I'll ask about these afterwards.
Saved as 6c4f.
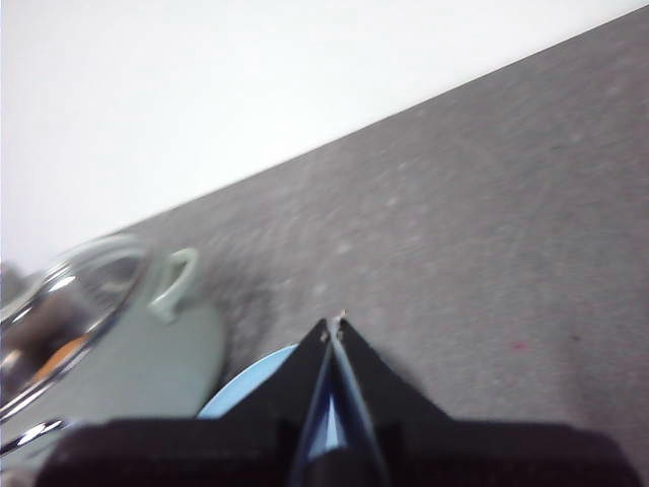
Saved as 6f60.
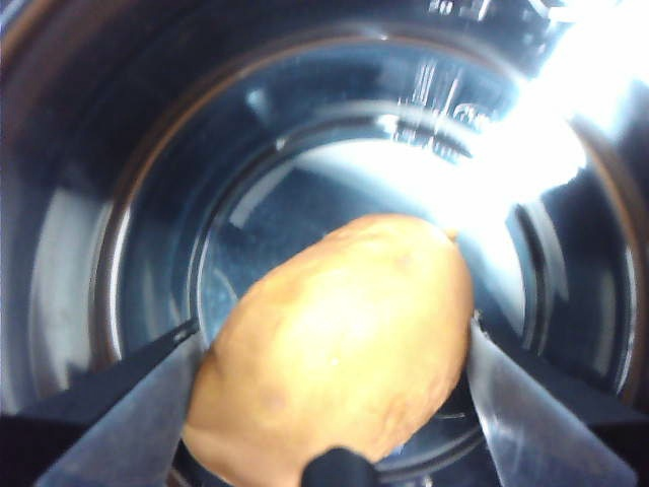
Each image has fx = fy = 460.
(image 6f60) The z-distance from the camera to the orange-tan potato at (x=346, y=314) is 0.105m.
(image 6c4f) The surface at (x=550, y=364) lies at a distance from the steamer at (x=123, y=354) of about 0.302m.
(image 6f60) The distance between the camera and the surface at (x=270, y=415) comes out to 0.101m.
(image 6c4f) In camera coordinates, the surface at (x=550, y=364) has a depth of 0.303m.
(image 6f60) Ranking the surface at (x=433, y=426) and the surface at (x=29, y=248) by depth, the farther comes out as the surface at (x=433, y=426).
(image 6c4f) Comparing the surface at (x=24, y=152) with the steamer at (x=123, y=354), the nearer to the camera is the steamer at (x=123, y=354).
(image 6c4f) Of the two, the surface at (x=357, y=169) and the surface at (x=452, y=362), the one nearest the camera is the surface at (x=452, y=362).
